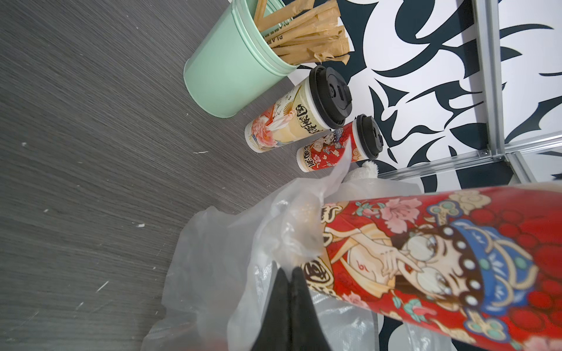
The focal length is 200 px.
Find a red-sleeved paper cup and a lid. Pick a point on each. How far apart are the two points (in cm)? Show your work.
Red-sleeved paper cup: at (447, 261), depth: about 7.6 cm
Lid: at (367, 128), depth: about 36.6 cm
Offset across the image: about 13.7 cm
Depth offset = 36.6 - 7.6 = 29.0 cm
Straight-line distance = sqrt(offset across the image^2 + depth offset^2) = sqrt(13.7^2 + 29.0^2) = 32.1 cm
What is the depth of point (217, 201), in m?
0.297
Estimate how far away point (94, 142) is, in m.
0.203
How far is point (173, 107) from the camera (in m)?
0.276
